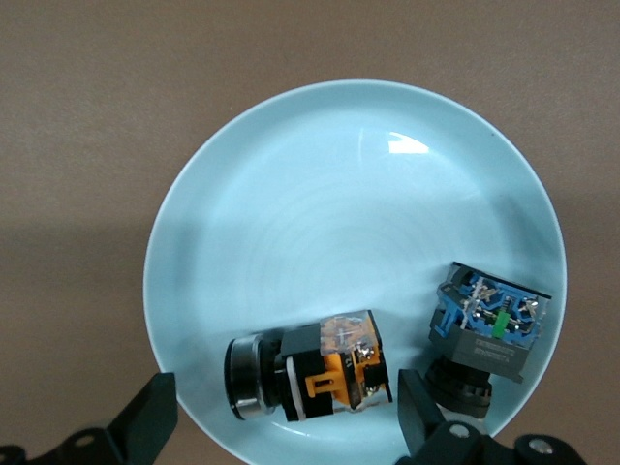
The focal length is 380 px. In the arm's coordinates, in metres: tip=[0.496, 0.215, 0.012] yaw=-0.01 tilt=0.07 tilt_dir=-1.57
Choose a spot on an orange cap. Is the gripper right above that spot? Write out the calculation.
Orange cap: at (315, 378)
Going straight down, the gripper lands at: (289, 378)
Error right in the picture ≈ 0.011 m
Error up in the picture ≈ 0.007 m
Picture right, in the arm's axes = (cos(yaw), sin(yaw)) = (cos(-0.01), sin(-0.01)) = (1.000, -0.010)
Picture up, in the arm's axes = (-sin(yaw), cos(yaw)) = (0.010, 1.000)
Move = error right × picture right + error up × picture up = 0.011 × (1.000, -0.010) + 0.007 × (0.010, 1.000) = (0.011, 0.007) m
Goal = tip + move = (0.496, 0.215) + (0.011, 0.007) = (0.507, 0.222) m
Length of the move = √(0.011² + 0.007²) = 0.013 m
Lined up (within 0.02 m)? 0.013 < 0.02, so yes
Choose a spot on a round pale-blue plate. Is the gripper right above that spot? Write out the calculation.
Round pale-blue plate: at (349, 174)
Going straight down, the gripper lands at: (289, 378)
Error right in the picture ≈ 0.028 m
Error up in the picture ≈ 0.087 m
Picture right, in the arm's axes = (cos(yaw), sin(yaw)) = (cos(-0.01), sin(-0.01)) = (1.000, -0.010)
Picture up, in the arm's axes = (-sin(yaw), cos(yaw)) = (0.010, 1.000)
Move = error right × picture right + error up × picture up = 0.028 × (1.000, -0.010) + 0.087 × (0.010, 1.000) = (0.029, 0.087) m
Goal = tip + move = (0.496, 0.215) + (0.029, 0.087) = (0.525, 0.302) m
Length of the move = √(0.029² + 0.087²) = 0.092 m
Lined up (within 0.02 m)? 0.092 ≥ 0.02, so no
